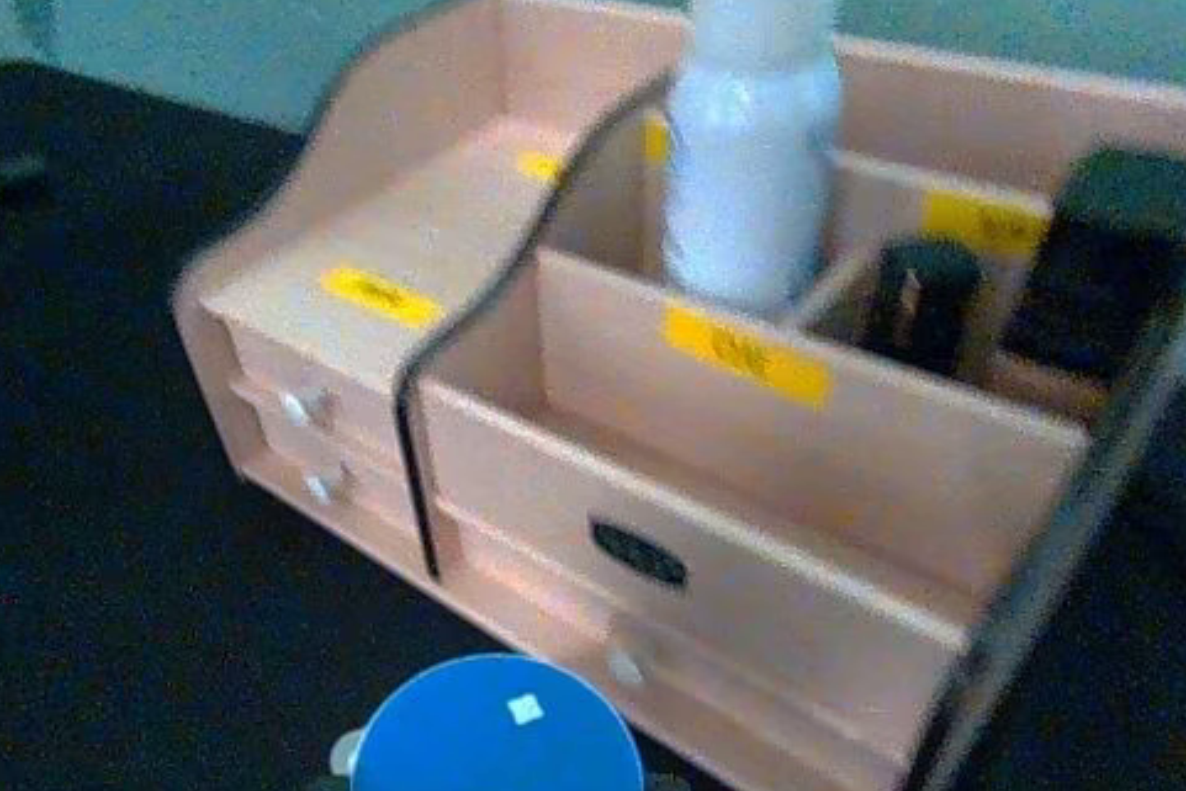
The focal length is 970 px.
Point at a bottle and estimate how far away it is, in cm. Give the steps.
Position in the image: (758, 92)
Opposite edges: (669, 111), (836, 118)
Span in the image = sqrt((836 - 669)^2 + (118 - 111)^2) = 167 px
Actual span: about 4.2 cm
Depth = focal length * actual span / span in the image = 970 * 4.2 / 167 = 24.4 cm
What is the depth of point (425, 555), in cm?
33.4
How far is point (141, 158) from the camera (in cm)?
64.7
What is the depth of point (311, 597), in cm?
35.2
